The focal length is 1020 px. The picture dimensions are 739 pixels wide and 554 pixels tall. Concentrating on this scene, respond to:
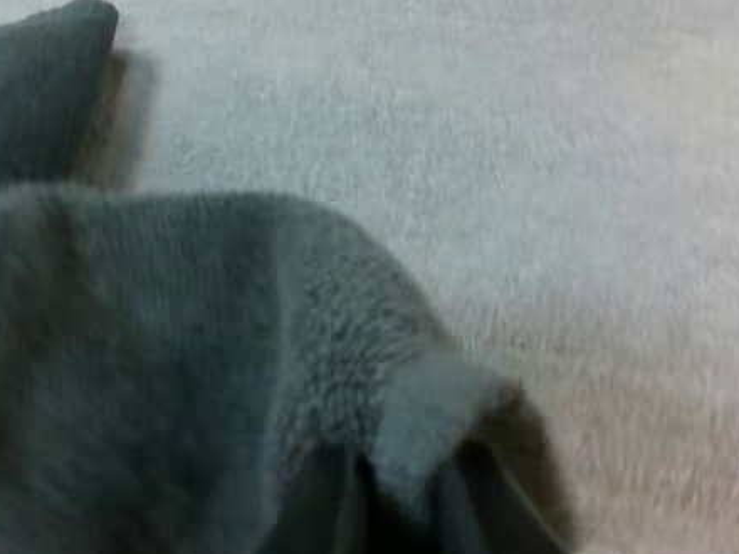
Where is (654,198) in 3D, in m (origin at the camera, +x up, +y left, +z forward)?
(0.033, -0.121, 0.441)

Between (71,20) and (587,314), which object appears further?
(71,20)

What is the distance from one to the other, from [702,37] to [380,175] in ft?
0.51

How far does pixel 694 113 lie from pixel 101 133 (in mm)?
299

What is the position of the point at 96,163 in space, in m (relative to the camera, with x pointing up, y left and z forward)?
(0.060, 0.144, 0.538)

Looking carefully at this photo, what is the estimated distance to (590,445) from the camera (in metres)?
0.41

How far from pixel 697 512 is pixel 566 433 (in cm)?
5.6

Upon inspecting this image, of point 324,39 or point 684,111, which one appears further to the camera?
point 324,39

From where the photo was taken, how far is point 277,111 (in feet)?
1.71

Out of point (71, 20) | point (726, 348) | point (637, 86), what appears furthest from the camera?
point (71, 20)

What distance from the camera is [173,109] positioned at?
54.0 centimetres

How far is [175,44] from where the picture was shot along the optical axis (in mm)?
559

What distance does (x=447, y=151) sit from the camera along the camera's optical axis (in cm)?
48.1

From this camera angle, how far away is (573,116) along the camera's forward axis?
469mm

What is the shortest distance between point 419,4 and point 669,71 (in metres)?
0.13

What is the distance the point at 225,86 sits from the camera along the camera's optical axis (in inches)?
21.12

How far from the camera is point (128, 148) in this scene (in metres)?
0.54

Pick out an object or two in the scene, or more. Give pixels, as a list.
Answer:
- towel (424, 417)
